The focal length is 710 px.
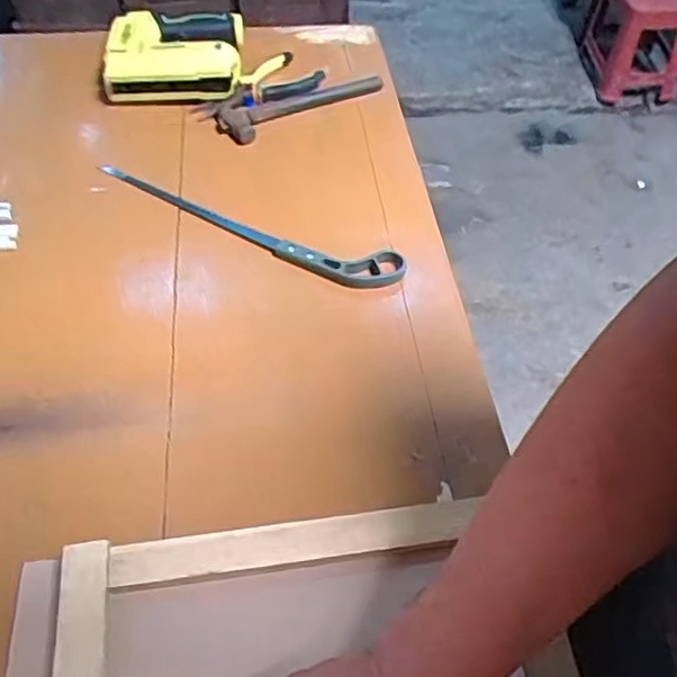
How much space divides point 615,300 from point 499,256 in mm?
301

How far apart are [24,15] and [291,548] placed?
6.716 ft

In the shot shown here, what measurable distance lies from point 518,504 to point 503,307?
1.41 metres

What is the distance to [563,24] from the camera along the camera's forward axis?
2441 mm

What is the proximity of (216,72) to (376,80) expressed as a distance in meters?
0.18

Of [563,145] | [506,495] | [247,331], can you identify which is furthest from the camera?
[563,145]

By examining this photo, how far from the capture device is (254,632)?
0.43 meters

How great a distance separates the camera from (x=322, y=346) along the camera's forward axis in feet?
1.93

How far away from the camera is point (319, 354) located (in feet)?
1.92

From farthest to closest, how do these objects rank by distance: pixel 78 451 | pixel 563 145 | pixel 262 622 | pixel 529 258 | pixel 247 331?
pixel 563 145 > pixel 529 258 > pixel 247 331 > pixel 78 451 > pixel 262 622

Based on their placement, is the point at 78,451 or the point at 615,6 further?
the point at 615,6

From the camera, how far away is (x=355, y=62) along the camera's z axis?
0.92 metres

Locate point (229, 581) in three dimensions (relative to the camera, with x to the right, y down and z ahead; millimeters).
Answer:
(-68, 152, 446)

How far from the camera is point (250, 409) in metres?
0.55

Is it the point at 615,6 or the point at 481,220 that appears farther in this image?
the point at 615,6

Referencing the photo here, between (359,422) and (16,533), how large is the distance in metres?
0.26

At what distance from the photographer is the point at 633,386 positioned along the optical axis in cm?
30.2

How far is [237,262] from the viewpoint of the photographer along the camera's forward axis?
623 millimetres

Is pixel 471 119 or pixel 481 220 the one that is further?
pixel 471 119

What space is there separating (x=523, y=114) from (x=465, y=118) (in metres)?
0.20

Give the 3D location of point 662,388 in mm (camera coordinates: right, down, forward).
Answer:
(137, 21, 301)

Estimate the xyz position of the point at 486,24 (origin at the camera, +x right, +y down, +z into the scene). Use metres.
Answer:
(0.511, -1.087, 2.471)

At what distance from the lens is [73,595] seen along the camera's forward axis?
42.1 centimetres
